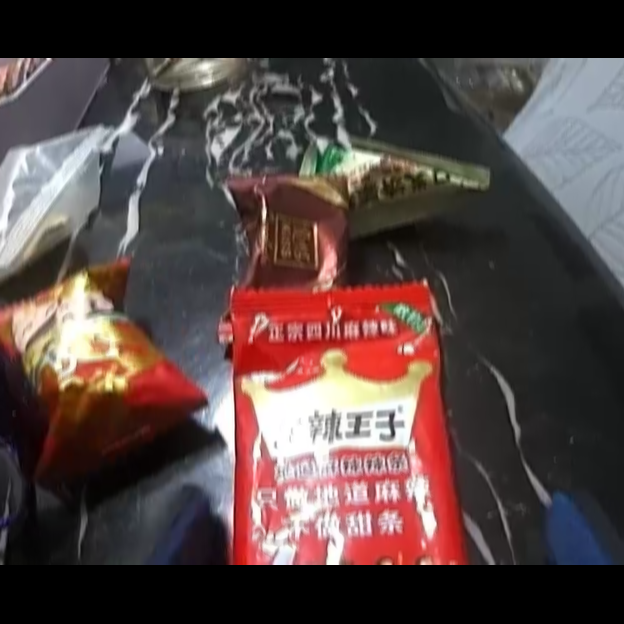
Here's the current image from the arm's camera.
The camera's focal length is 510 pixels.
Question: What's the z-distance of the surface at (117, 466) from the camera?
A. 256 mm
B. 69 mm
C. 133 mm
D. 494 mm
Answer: C

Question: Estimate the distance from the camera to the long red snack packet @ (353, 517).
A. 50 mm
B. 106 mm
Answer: B

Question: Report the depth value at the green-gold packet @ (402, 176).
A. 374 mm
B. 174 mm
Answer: B

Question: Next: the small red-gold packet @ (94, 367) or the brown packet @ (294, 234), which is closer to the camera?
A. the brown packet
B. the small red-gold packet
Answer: B

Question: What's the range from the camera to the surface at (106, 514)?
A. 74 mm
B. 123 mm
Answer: B

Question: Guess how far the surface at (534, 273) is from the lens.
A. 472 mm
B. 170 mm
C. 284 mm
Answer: B

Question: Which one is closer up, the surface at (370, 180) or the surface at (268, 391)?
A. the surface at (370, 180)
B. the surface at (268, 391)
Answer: B

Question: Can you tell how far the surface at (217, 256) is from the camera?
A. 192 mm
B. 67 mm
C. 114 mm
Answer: A

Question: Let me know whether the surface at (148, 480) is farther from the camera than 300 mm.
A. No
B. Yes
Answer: A

